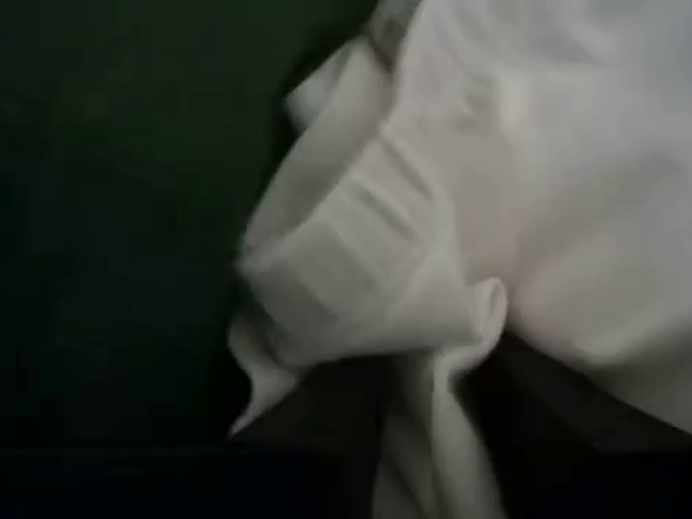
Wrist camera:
Input: Estimate depth: the spot at pixel (636, 175). I need it in millimetres.
Output: 103 mm
Input: the depth at the spot at pixel (365, 364), in millimetres?
Output: 82 mm
Input: How far from the camera would you say the spot at pixel (551, 420) is, in millimetres?
Output: 64 mm
Input: the camera and the spot at pixel (385, 440) less than 200 mm apart? Reply YES or NO.
Output: YES
Input: At what distance from the camera does the spot at pixel (460, 358) appear, in millimetres?
Output: 81 mm
Input: Range to the spot at pixel (348, 381), in millimetres?
Output: 75 mm
Input: how far is the spot at pixel (551, 420) from the spot at pixel (348, 381) in real life
I need it in millimetres.
Output: 31 mm
Input: Report the depth value at the spot at pixel (376, 342). I need it in millimetres.
Output: 81 mm
